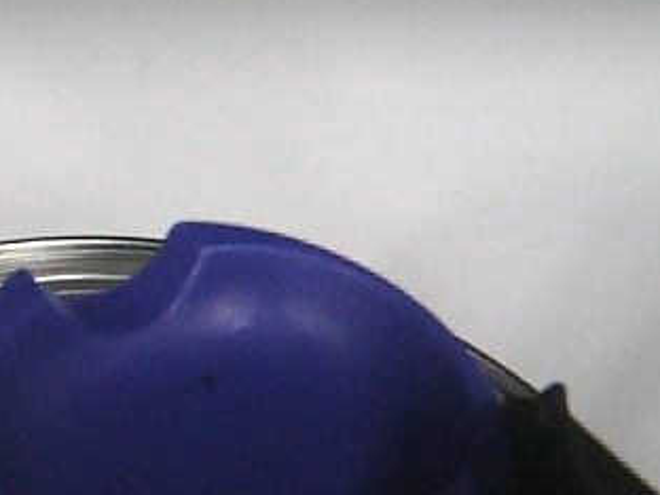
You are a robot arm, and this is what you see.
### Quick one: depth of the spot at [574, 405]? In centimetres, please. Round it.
43 centimetres

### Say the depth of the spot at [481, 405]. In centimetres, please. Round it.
12 centimetres

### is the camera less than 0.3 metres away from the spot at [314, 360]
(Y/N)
Y

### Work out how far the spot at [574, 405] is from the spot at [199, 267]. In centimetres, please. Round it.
32 centimetres

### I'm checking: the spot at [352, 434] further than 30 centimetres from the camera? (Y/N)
N

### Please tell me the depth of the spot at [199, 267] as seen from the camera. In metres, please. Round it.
0.13 metres

